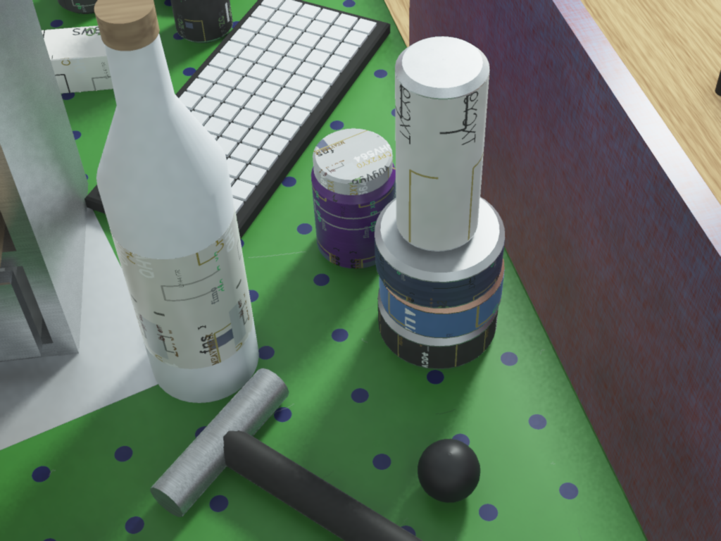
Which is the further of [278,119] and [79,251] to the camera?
[278,119]

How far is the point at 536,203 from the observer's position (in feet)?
3.252

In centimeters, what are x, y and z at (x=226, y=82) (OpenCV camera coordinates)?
(-11.6, -16.2, 95.8)

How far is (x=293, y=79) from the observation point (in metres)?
0.958

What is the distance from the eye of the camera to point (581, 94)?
83.2cm

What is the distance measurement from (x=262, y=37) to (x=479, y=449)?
1.491 feet

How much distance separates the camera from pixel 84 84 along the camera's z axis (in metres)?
0.975

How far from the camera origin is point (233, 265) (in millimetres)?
688

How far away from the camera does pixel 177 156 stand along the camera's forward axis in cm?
61.0

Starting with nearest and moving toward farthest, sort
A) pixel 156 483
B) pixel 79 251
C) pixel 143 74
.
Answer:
pixel 143 74
pixel 156 483
pixel 79 251

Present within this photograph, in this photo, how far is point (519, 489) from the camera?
0.711 metres

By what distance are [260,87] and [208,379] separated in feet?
1.023

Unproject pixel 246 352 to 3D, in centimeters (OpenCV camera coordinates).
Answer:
(-7.7, 5.6, 75.3)

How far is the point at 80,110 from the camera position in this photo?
96.6 centimetres

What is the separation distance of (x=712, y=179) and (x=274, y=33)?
986 millimetres

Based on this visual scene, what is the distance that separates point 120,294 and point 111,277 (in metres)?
0.019

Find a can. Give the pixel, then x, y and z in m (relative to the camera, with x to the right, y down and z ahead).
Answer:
(439, 141), at (0.045, -0.073, 0.629)

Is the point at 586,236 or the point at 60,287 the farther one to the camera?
the point at 586,236
